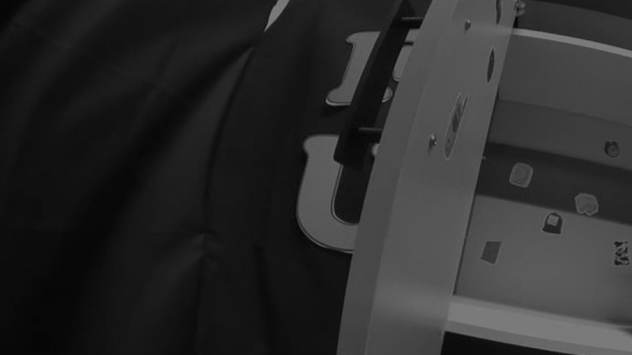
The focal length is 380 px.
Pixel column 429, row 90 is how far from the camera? It's roughly 18.4 cm from the lens.
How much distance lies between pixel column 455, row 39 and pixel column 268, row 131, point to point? 94.8 cm or so.
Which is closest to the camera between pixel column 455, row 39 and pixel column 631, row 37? That would be pixel column 455, row 39.
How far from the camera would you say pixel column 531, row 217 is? Its depth is about 61.3 cm.
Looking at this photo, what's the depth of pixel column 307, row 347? Somewhere near 94.7 cm.
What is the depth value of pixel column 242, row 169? Its depth is about 108.4 cm.
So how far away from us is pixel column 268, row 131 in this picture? Around 112.7 cm.
